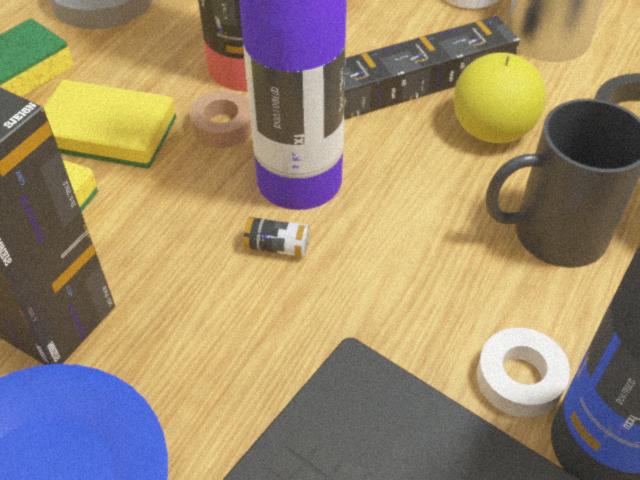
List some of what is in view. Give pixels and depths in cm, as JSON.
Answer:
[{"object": "battery", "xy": [276, 236], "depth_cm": 63.5}]

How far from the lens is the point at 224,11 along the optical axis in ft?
2.333

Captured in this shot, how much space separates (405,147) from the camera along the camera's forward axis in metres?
0.730

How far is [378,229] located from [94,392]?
10.30 inches

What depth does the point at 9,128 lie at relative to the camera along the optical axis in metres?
0.449

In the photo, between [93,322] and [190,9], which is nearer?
[93,322]

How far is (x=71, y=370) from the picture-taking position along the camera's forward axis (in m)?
0.569

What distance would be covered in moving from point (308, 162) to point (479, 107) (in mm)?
162

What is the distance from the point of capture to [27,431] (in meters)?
0.551

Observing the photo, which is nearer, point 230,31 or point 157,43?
point 230,31

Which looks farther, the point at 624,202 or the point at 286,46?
the point at 624,202

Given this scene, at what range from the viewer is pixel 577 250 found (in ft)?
2.050

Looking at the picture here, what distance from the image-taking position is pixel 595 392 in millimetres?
465

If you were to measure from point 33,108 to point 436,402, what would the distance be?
32.5cm

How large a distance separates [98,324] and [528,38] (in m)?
0.500

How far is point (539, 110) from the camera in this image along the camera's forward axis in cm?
69.4

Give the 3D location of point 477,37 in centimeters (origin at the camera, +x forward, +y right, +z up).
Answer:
(77.0, 15.2, 19.6)

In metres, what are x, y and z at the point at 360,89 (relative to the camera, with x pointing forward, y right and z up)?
(0.731, 0.037, 0.138)
